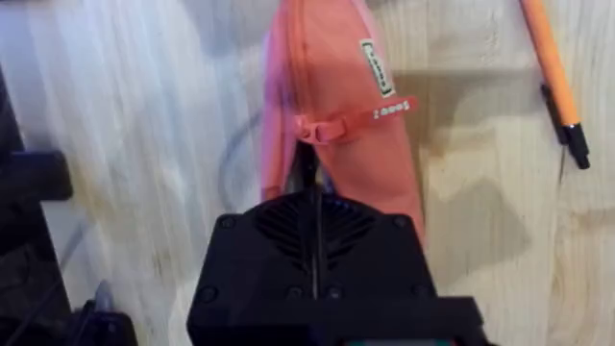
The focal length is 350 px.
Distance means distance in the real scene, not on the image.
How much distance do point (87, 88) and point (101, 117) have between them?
0.03 m

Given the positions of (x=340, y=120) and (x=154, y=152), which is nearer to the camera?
(x=340, y=120)

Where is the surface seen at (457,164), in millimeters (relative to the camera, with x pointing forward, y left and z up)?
(261, -108, 2)

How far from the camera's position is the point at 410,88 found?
25.2 centimetres

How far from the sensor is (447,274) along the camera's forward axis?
285 mm

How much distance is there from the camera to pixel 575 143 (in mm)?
235

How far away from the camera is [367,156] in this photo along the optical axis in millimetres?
203

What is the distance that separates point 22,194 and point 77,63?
0.12m

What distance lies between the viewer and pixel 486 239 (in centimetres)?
27.2

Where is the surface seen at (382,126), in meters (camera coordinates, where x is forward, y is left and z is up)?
(0.199, -0.040, 0.024)

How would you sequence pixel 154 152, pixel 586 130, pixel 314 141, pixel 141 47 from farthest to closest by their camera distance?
pixel 154 152
pixel 141 47
pixel 586 130
pixel 314 141

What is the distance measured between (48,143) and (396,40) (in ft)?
1.03

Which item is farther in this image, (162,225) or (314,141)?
(162,225)

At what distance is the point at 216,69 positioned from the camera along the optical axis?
273 millimetres

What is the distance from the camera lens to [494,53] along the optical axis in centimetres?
23.7

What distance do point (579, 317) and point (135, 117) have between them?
0.39m

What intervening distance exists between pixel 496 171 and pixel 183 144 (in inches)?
9.73

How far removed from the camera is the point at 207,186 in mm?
302

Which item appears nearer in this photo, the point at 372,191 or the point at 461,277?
the point at 372,191

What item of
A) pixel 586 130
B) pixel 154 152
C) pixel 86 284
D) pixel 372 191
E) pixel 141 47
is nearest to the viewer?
pixel 372 191

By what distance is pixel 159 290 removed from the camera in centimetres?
34.3

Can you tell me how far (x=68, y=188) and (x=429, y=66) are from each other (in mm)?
330

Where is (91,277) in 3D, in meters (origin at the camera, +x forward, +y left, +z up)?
(0.354, 0.221, -0.110)
